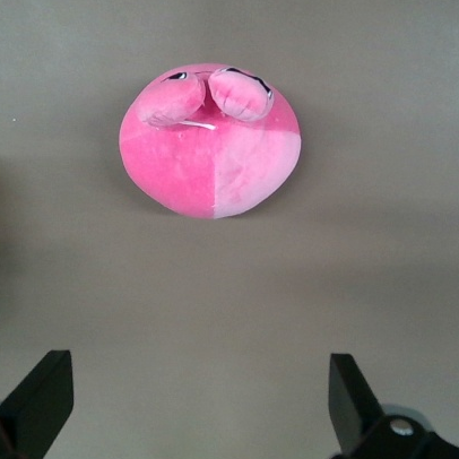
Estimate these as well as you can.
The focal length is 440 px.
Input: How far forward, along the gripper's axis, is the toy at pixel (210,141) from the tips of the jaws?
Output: 9.3 inches in the pointing direction.
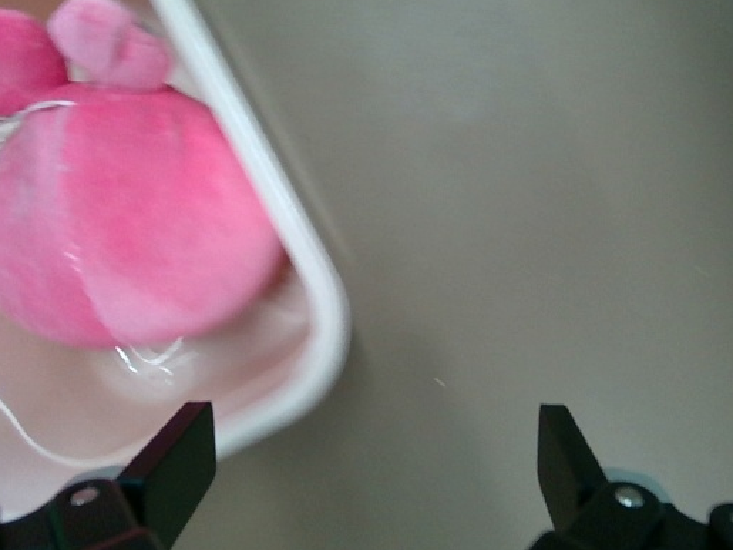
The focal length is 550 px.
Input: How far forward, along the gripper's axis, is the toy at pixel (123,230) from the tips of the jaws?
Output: 5.3 inches in the pointing direction.
